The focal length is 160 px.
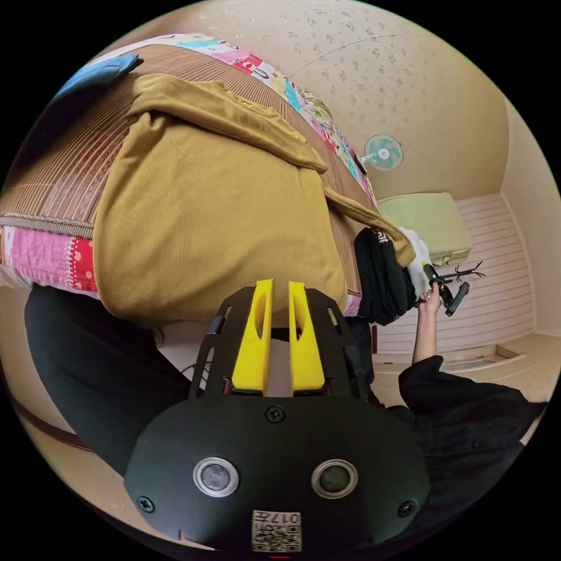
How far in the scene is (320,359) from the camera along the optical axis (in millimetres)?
72

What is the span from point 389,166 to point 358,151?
0.34 meters

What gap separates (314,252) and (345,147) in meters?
1.29

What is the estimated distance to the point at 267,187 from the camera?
22.7cm

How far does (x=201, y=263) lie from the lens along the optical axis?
0.15 metres

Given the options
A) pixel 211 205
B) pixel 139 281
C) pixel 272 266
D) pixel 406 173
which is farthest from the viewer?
pixel 406 173

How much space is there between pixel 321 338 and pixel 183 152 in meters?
0.23

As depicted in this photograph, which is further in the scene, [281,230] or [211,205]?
[281,230]

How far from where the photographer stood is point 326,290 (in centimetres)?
30.9

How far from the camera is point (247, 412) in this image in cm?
4.6

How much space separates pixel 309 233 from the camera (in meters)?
0.29

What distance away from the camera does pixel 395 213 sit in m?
1.71

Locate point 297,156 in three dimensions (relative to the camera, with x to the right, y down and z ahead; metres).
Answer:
(0.032, -0.284, 0.295)

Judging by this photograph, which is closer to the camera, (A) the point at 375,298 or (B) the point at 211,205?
(B) the point at 211,205

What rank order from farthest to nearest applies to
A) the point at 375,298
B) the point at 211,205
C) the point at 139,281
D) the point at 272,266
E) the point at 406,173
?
the point at 406,173 → the point at 375,298 → the point at 272,266 → the point at 211,205 → the point at 139,281

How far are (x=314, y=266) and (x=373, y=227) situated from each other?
1.026 ft

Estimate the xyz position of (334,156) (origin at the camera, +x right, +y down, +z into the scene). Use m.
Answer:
(0.259, -0.649, 0.651)

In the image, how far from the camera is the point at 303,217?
0.29m

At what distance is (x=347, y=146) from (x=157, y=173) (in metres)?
1.60

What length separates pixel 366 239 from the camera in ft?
1.59

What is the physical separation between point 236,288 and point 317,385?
0.468 feet

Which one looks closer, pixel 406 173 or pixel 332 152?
pixel 332 152

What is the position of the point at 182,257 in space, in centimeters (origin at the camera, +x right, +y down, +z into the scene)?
(-9.1, -2.6, 13.2)
